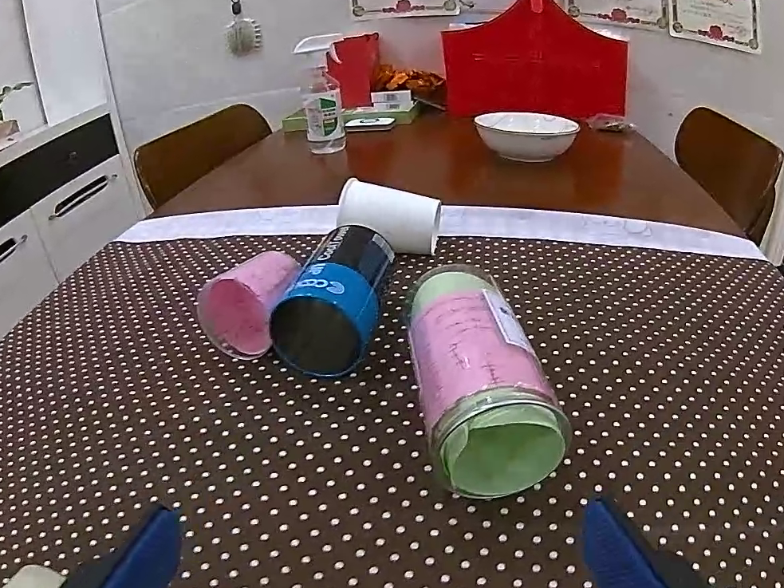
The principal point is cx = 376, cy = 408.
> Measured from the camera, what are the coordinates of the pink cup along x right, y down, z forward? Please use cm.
(-10.8, -4.4, 34.7)
